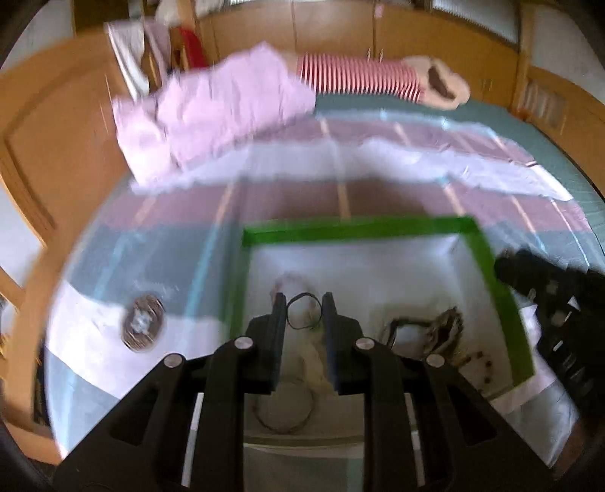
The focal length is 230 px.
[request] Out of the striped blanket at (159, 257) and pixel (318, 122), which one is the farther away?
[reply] Pixel (318, 122) lies farther out.
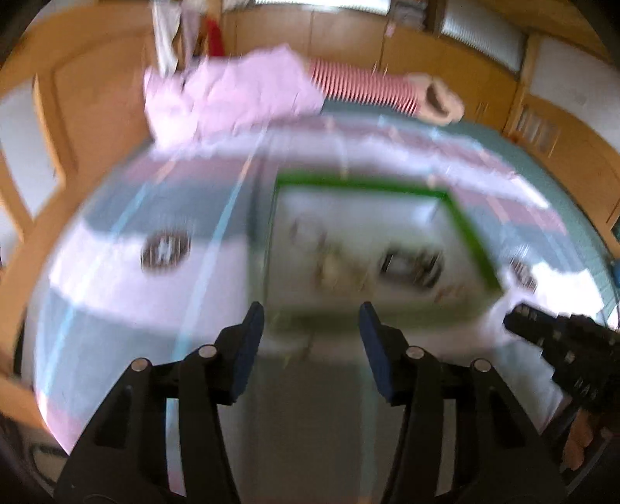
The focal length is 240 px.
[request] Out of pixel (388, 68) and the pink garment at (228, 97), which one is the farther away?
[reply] Pixel (388, 68) lies farther out.
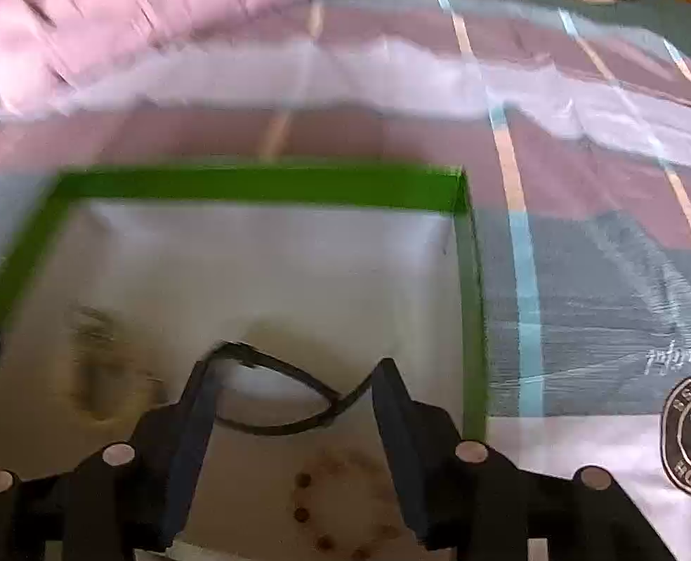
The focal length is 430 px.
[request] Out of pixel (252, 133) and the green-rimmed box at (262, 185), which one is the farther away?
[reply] Pixel (252, 133) lies farther out.
